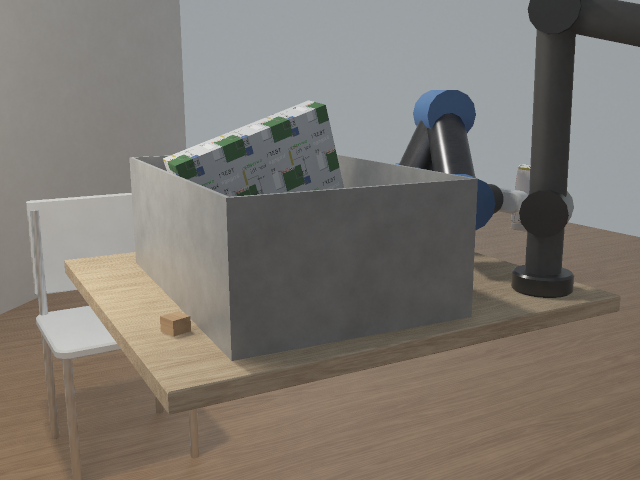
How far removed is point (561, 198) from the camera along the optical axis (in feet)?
3.78

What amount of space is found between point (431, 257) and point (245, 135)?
393 millimetres

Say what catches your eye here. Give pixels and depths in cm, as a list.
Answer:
- block (175, 323): 101.3 cm

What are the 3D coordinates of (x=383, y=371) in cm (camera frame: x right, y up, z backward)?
(27.7, -57.5, -301.9)

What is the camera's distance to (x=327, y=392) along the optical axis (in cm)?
281.3

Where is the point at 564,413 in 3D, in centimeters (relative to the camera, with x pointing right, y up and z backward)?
(92.8, -65.9, -262.3)

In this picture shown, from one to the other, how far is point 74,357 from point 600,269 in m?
3.74

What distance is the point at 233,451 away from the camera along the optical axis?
2.36m

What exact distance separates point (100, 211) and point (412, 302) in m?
1.64

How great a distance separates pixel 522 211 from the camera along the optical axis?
1.18 meters

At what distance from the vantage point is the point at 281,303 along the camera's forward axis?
36.95 inches

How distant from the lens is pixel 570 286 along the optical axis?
1199mm

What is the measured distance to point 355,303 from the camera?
3.255 ft

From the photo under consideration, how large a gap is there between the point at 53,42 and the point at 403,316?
3779mm

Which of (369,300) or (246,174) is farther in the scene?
(246,174)

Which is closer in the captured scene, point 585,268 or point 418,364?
point 418,364

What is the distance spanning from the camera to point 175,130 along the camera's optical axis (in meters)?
5.75

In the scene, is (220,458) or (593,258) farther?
(593,258)
